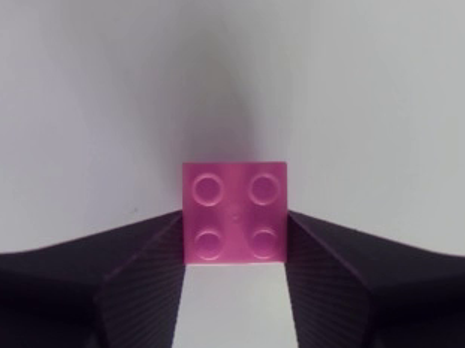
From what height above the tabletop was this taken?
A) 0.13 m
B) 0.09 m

A

